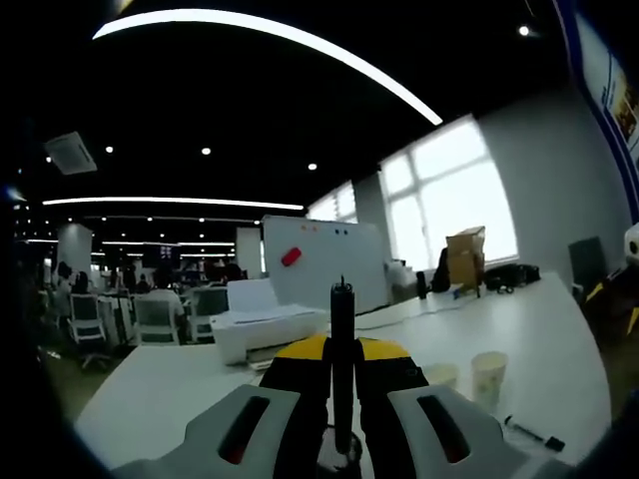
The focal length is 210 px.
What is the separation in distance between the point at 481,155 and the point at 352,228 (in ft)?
6.049

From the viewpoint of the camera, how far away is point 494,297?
0.927 meters

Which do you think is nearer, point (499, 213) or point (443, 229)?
point (499, 213)

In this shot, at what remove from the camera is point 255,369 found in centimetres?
51.8

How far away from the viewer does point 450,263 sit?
1468 millimetres

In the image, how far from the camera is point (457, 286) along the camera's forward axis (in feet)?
4.105

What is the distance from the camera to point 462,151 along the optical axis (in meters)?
2.062

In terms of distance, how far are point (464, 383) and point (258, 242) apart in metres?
5.575

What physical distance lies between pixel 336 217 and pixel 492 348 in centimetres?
403.1

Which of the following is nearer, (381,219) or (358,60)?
(358,60)

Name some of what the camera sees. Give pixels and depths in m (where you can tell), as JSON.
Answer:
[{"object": "cardboard box", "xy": [465, 254], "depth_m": 1.367}, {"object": "slim black laser pointer", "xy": [342, 329], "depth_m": 0.102}, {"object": "black marker", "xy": [529, 432]}]

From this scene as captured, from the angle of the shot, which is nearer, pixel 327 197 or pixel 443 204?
pixel 443 204

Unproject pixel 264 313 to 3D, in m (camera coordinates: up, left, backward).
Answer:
(-0.262, 0.262, -0.690)

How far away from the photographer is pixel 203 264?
14.366ft

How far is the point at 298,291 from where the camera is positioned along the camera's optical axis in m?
1.097

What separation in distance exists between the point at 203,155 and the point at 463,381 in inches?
144.59

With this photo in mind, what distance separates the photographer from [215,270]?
4.409m

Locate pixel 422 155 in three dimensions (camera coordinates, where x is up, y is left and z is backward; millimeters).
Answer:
(1176, -1178, -2561)
